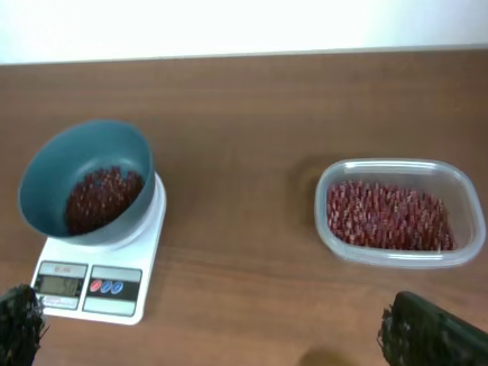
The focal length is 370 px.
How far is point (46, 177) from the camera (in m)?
0.47
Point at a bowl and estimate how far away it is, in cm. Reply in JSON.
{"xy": [427, 175], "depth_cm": 40.5}
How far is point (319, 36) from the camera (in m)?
0.62
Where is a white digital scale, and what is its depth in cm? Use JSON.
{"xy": [91, 278], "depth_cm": 44.8}
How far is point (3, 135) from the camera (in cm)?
65.4
